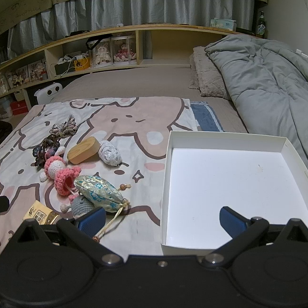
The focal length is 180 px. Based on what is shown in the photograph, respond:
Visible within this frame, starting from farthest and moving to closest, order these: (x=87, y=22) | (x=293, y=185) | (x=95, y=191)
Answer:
(x=87, y=22)
(x=293, y=185)
(x=95, y=191)

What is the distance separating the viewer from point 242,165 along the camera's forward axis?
374 mm

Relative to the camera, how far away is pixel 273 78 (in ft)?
1.80

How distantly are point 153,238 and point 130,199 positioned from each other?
0.302 ft

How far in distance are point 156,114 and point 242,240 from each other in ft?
1.77

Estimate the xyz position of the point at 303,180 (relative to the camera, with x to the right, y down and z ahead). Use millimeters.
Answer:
(334, 53, 286)

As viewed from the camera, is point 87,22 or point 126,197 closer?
point 126,197

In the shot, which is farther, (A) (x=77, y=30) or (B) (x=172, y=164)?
(A) (x=77, y=30)

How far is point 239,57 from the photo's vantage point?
645mm

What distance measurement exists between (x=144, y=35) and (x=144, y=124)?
104.1 cm

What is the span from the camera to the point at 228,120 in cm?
59.3

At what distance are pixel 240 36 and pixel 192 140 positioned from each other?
729 millimetres

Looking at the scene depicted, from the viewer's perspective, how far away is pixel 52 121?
0.59 meters

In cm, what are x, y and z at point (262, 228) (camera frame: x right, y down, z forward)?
(5.2, 3.6, 6.8)

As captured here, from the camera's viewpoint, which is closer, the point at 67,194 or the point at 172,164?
the point at 67,194

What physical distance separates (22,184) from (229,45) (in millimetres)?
946

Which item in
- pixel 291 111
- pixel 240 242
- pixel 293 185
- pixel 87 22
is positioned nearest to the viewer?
pixel 240 242

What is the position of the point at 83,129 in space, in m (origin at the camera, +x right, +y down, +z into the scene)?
(-0.226, -0.080, 0.529)

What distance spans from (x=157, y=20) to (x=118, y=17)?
12.45 inches

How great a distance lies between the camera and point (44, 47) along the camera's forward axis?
93.9 cm

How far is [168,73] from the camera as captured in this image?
97.5 cm

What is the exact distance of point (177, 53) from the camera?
47.98 inches

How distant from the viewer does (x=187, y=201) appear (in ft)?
1.03
